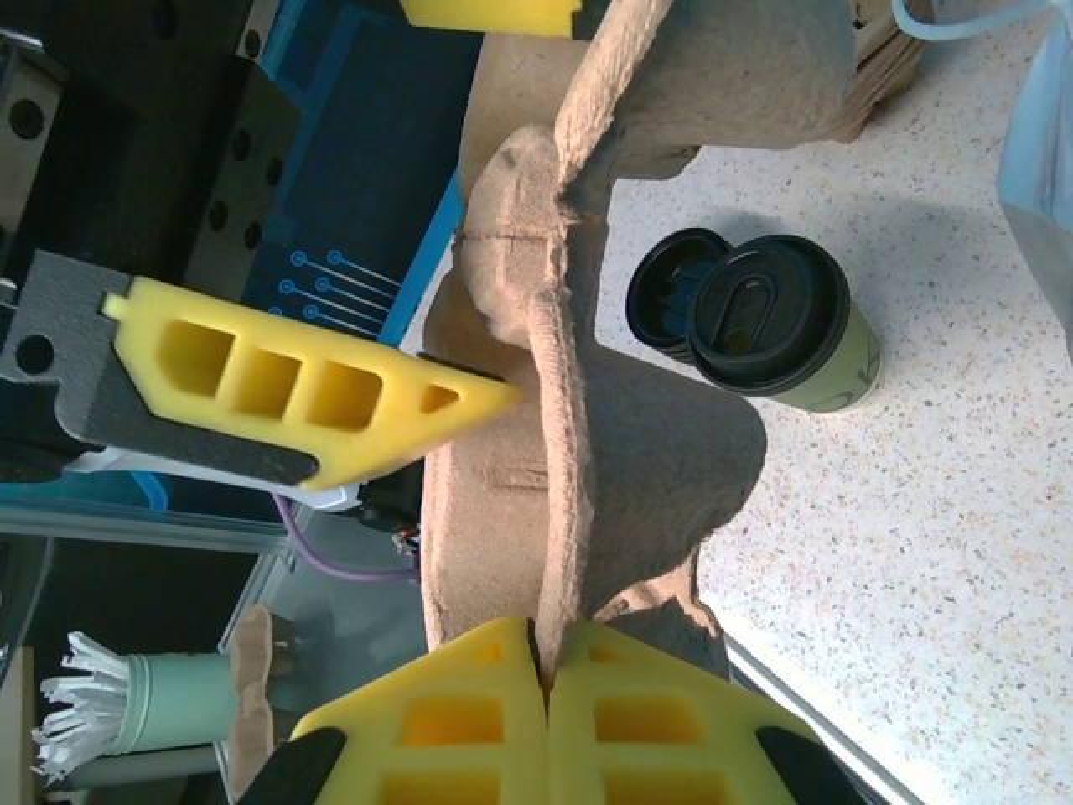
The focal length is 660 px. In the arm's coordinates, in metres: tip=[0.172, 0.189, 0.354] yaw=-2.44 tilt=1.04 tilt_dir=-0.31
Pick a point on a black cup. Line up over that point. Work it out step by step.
Black cup: pixel (664, 284)
Spot straight below the gripper: (1009, 651)
Gap right in the picture ≈ -0.154 m
Gap up in the picture ≈ 0.258 m
Picture right, in the arm's axes = (cos(yaw), sin(yaw)) = (cos(-2.44), sin(-2.44)) = (-0.764, -0.645)
Picture up, in the arm's axes = (-sin(yaw), cos(yaw)) = (0.645, -0.764)
Move = gap right × picture right + gap up × picture up = -0.154 × (-0.764, -0.645) + 0.258 × (0.645, -0.764) = (0.284, -0.098) m
New position = tip + move = (0.172, 0.189) + (0.284, -0.098) = (0.456, 0.091) m
Length of the move = √(0.284² + (-0.098)²) = 0.300 m
Lined up before moving (within 0.02 m)? 0.300 ≥ 0.02, so no
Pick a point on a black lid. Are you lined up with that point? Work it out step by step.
Black lid: pixel (768, 314)
Spot straight below the gripper: (1009, 651)
Gap right in the picture ≈ -0.050 m
Gap up in the picture ≈ 0.163 m
Picture right, in the arm's axes = (cos(yaw), sin(yaw)) = (cos(-2.44), sin(-2.44)) = (-0.764, -0.645)
Picture up, in the arm's axes = (-sin(yaw), cos(yaw)) = (0.645, -0.764)
Move = gap right × picture right + gap up × picture up = -0.050 × (-0.764, -0.645) + 0.163 × (0.645, -0.764) = (0.143, -0.092) m
New position = tip + move = (0.172, 0.189) + (0.143, -0.092) = (0.315, 0.097) m
Length of the move = √(0.143² + (-0.092)²) = 0.170 m
Lined up (within 0.02 m)? 0.170 ≥ 0.02, so no
